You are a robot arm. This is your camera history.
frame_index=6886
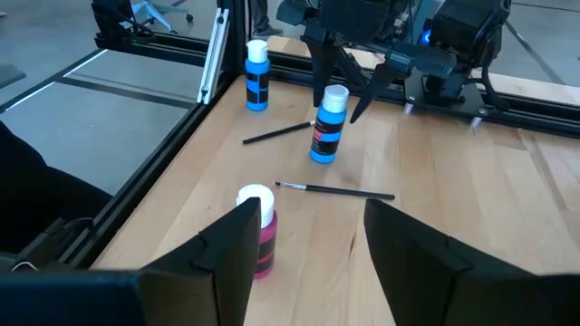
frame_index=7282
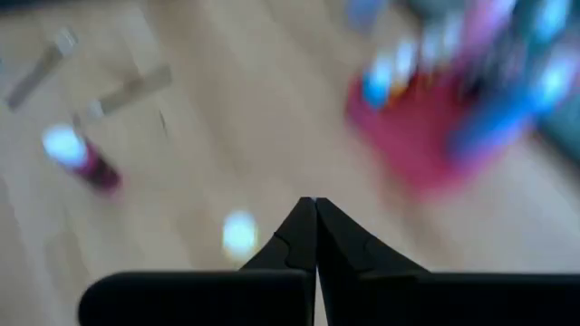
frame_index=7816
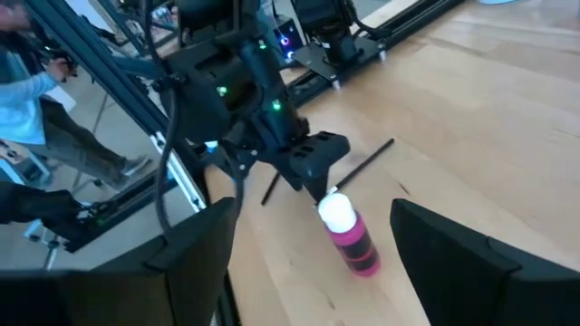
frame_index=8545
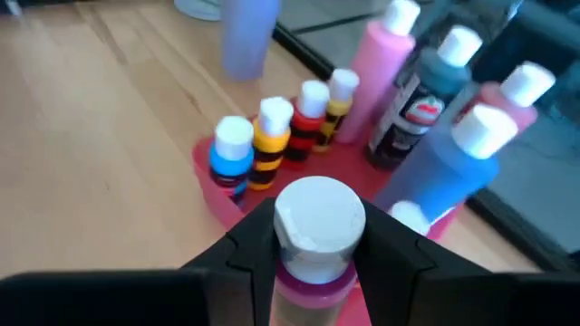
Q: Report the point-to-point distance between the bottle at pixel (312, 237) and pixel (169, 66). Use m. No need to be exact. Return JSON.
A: {"value_m": 0.38}
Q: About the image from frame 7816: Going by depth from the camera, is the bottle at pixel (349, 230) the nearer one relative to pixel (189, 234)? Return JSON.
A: {"value": false}
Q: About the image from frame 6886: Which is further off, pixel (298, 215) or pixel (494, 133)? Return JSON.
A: {"value": "pixel (494, 133)"}
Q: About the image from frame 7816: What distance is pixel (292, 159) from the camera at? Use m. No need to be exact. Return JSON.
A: {"value_m": 0.29}
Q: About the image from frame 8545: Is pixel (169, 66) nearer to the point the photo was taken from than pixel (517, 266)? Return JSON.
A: {"value": false}
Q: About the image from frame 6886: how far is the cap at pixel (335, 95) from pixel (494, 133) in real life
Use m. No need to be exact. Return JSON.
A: {"value_m": 0.30}
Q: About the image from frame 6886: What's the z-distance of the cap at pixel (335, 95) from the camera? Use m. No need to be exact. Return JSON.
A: {"value_m": 0.32}
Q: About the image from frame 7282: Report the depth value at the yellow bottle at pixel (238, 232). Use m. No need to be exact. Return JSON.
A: {"value_m": 0.25}
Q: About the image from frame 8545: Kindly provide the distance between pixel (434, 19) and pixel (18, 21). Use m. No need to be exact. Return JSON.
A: {"value_m": 3.16}
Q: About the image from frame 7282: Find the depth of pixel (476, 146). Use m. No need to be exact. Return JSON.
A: {"value_m": 0.38}
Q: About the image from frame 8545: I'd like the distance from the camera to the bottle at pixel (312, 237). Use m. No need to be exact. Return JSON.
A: {"value_m": 0.08}
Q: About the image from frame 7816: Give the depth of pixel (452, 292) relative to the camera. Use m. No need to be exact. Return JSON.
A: {"value_m": 0.07}
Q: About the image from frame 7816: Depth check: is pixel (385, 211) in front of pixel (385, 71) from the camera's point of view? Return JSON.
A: {"value": true}
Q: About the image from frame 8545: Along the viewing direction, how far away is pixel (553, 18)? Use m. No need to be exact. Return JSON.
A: {"value_m": 2.12}
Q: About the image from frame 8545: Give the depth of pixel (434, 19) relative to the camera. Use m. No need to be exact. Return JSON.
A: {"value_m": 2.76}
